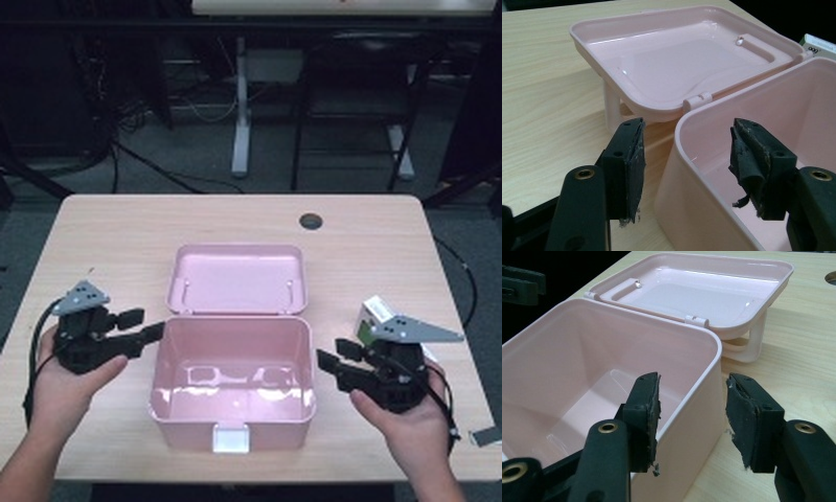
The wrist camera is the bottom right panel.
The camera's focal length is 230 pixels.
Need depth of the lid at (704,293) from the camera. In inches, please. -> 11.3 in
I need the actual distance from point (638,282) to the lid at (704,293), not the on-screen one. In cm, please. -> 10.4 cm
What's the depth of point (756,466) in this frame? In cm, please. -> 7.5 cm
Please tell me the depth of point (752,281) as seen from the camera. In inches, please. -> 11.2 in
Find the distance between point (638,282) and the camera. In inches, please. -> 13.0 in
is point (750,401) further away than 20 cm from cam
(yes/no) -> No
